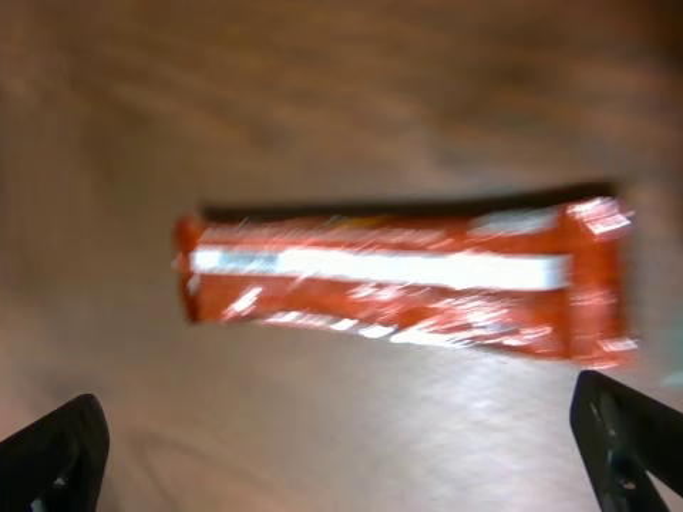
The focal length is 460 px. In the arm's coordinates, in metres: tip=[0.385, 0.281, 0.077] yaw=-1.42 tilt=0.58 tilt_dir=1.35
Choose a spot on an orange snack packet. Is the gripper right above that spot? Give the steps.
Orange snack packet: at (498, 279)
Going straight down, the gripper lands at: (441, 315)
Error right in the image: about 0.018 m
Error up in the image: about 0.016 m
Image right, in the arm's axes = (cos(yaw), sin(yaw)) = (cos(-1.42), sin(-1.42)) = (0.150, -0.989)
Image up, in the arm's axes = (-sin(yaw), cos(yaw)) = (0.989, 0.150)
Move = error right * image right + error up * image up = 0.018 * (0.150, -0.989) + 0.016 * (0.989, 0.150) = (0.019, -0.015) m
Target = tip + move = (0.385, 0.281) + (0.019, -0.015) = (0.404, 0.266) m
Distance to move = sqrt(0.019^2 + (-0.015)^2) = 0.024 m
Lined up (within 0.02 m)? 0.024 >= 0.02, so no
